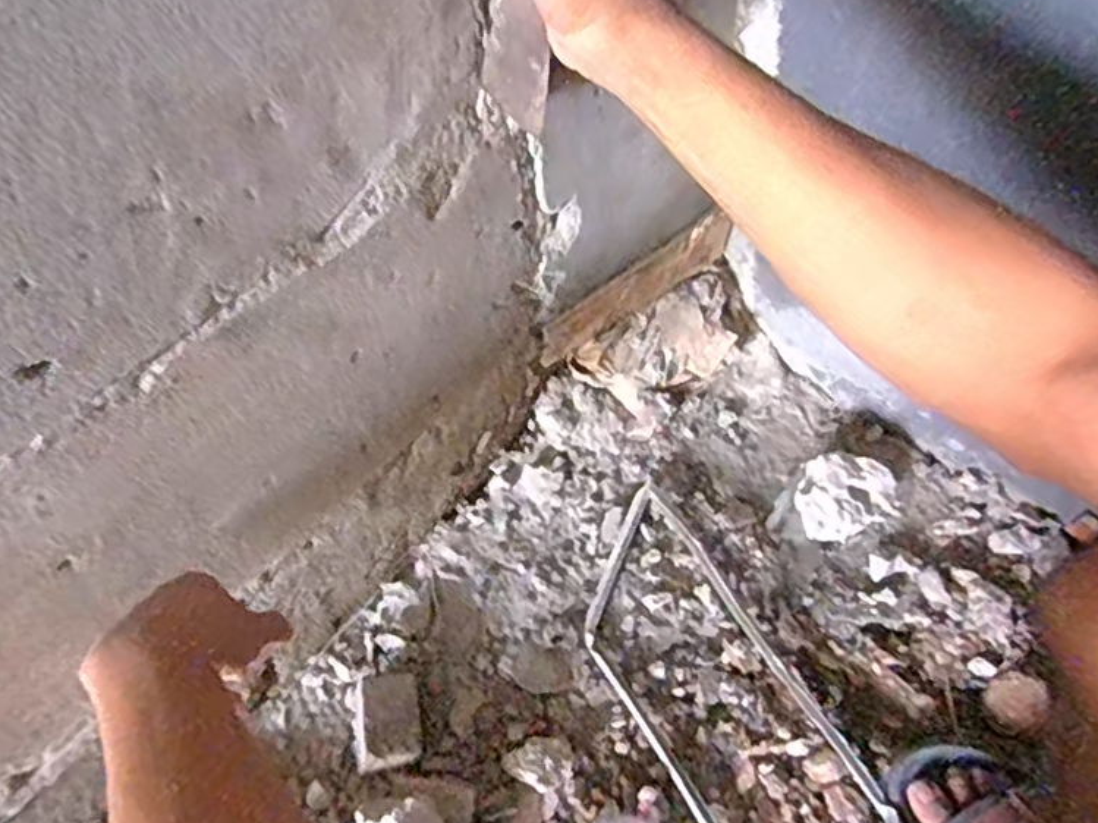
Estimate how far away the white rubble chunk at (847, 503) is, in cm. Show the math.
Edges: (792, 501), (901, 502)
Actual span: about 9.6 cm
Span in the image = sqrt((901 - 792)^2 + (502 - 501)^2) = 109 px
Focal length: about 830 px
Depth = focal length * actual span / span in the image = 830 * 9.6 / 109 = 73.1 cm
